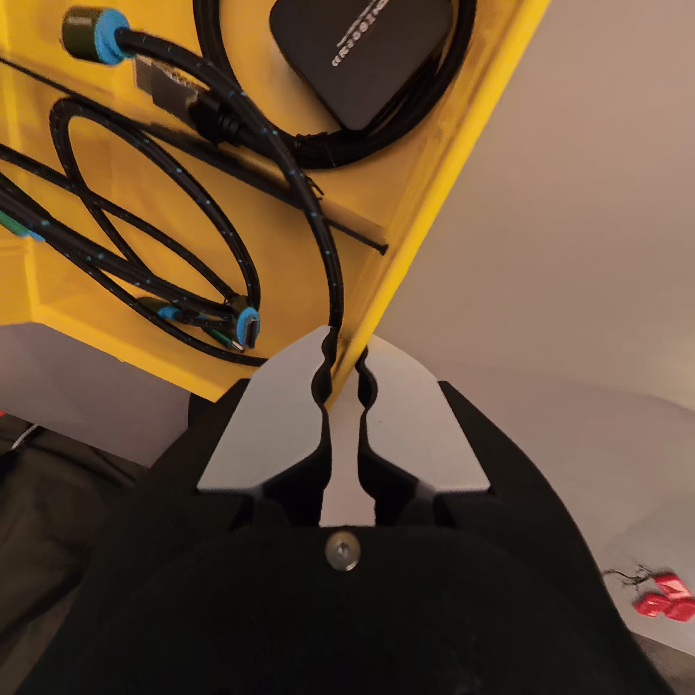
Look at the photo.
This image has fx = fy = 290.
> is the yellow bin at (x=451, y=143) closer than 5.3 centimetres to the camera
No.
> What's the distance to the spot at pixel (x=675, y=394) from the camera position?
19.7 centimetres.
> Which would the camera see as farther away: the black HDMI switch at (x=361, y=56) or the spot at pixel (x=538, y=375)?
The spot at pixel (x=538, y=375).
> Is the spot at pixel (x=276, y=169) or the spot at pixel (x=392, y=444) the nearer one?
The spot at pixel (x=392, y=444).
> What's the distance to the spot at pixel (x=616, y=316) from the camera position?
18.3 centimetres.
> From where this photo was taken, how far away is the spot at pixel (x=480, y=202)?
16.9 centimetres.
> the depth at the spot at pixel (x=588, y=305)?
18.3 centimetres.
